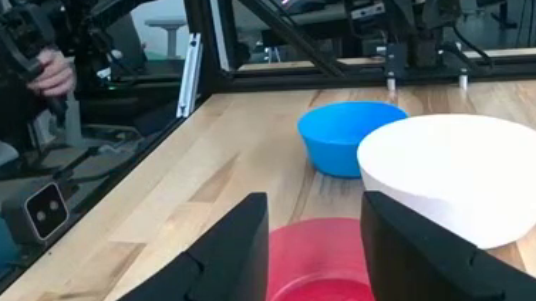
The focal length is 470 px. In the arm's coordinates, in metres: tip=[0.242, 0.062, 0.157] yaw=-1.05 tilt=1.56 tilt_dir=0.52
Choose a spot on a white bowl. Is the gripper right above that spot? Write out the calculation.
White bowl: pixel (465, 166)
Going straight down, the gripper lands: below the picture
Offset right in the picture: about 0.154 m
Offset up in the picture: about 0.306 m
Picture right, in the arm's axes = (cos(yaw), sin(yaw)) = (cos(-1.05), sin(-1.05)) = (0.498, -0.867)
Picture up, in the arm's axes = (-sin(yaw), cos(yaw)) = (0.867, 0.498)
Move = offset right * picture right + offset up * picture up = 0.154 * (0.498, -0.867) + 0.306 * (0.867, 0.498) = (0.342, 0.019) m
Goal = tip + move = (0.242, 0.062) + (0.342, 0.019) = (0.584, 0.081) m
Length of the move = sqrt(0.342^2 + 0.019^2) = 0.343 m
Lined up (within 0.02 m)? 0.343 >= 0.02, so no
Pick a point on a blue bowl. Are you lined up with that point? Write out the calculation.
Blue bowl: pixel (333, 127)
Going straight down, the gripper lands: below the picture
Offset right in the picture: about 0.041 m
Offset up in the picture: about 0.417 m
Picture right, in the arm's axes = (cos(yaw), sin(yaw)) = (cos(-1.05), sin(-1.05)) = (0.498, -0.867)
Picture up, in the arm's axes = (-sin(yaw), cos(yaw)) = (0.867, 0.498)
Move = offset right * picture right + offset up * picture up = 0.041 * (0.498, -0.867) + 0.417 * (0.867, 0.498) = (0.382, 0.172) m
Goal = tip + move = (0.242, 0.062) + (0.382, 0.172) = (0.624, 0.234) m
Length of the move = sqrt(0.382^2 + 0.172^2) = 0.419 m
Lined up (within 0.02 m)? 0.419 >= 0.02, so no
